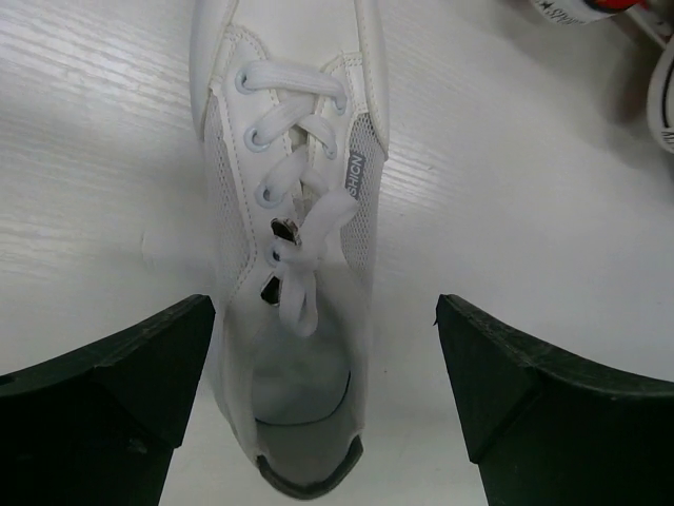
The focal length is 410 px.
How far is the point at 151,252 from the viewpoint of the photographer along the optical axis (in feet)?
0.65

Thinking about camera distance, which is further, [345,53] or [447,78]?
[447,78]

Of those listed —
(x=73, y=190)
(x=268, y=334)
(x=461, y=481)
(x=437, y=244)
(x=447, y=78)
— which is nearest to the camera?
(x=268, y=334)

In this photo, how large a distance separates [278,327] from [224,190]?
0.168ft

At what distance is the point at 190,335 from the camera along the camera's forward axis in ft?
0.43

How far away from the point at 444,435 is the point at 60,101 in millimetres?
296

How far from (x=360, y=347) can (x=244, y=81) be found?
108mm

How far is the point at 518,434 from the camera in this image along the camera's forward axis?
85mm

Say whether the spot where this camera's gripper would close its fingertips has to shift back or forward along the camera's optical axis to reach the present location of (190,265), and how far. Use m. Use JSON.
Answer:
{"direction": "forward", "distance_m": 0.055}

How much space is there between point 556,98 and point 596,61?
0.04 metres

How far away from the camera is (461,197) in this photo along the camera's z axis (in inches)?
9.67

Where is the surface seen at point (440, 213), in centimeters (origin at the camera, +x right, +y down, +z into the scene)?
(6.0, -2.7, 24.4)

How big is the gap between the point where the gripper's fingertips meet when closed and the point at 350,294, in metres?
0.01

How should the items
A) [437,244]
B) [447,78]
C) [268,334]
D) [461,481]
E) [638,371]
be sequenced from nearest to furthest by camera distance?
[268,334], [447,78], [437,244], [461,481], [638,371]

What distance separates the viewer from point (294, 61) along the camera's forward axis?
0.15 metres

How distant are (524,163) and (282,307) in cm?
19.4

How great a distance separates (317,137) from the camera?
0.15 metres

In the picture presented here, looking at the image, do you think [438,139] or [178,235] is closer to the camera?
[178,235]

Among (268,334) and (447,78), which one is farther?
(447,78)

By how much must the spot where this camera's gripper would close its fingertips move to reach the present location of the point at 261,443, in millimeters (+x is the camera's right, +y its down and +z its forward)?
(-25, 56, 12)

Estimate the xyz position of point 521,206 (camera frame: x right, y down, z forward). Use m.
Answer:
(0.116, -0.034, 0.262)

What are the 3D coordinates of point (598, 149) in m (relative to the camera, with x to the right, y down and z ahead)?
(0.172, -0.073, 0.271)

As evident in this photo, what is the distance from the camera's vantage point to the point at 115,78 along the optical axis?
0.17 metres

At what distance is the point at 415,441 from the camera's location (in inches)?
11.15

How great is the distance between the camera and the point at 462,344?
12.3cm

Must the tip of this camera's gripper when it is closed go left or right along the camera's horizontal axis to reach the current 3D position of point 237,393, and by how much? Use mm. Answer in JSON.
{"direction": "left", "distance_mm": 32}

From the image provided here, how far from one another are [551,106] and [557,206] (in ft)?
0.21
